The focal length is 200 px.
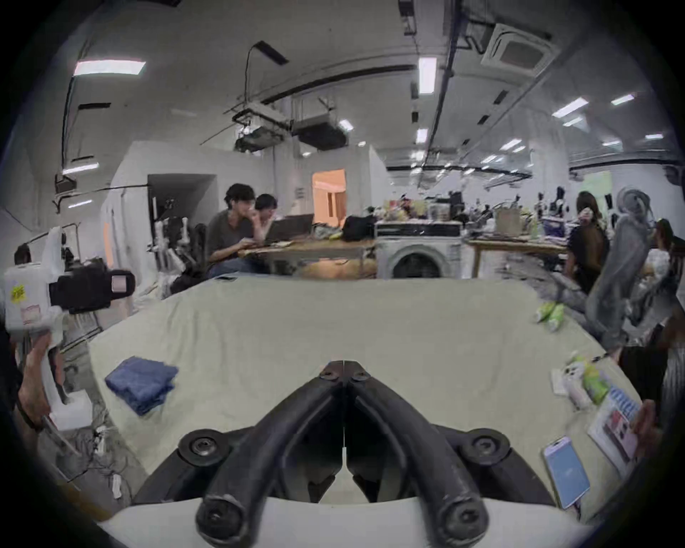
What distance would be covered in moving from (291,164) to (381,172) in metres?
3.206

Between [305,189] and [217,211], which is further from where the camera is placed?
[305,189]

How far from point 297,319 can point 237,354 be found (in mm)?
255

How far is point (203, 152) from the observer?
354.1 centimetres

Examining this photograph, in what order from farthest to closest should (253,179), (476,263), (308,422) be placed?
(253,179) > (476,263) > (308,422)

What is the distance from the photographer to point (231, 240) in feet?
4.891

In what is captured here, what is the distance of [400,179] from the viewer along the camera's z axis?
727.2 cm

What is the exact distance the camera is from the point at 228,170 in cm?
434.8

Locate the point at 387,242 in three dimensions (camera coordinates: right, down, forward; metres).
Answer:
(0.302, -0.215, 1.322)

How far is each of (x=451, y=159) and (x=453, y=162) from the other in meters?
0.148

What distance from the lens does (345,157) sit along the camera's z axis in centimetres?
563.0

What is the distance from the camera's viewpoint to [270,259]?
1658 millimetres

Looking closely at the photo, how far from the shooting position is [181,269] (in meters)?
2.377

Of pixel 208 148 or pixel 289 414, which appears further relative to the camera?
pixel 208 148

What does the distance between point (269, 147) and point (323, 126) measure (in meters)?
2.128

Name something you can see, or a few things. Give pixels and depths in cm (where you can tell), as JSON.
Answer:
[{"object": "blue-screened phone", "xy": [566, 474]}, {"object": "blue short-sleeved shirt", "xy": [140, 384]}, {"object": "green-covered table", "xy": [334, 319], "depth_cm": 69.1}]

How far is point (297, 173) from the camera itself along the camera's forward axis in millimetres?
5924

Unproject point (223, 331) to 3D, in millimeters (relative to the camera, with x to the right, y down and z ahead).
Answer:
(-413, 199, 610)
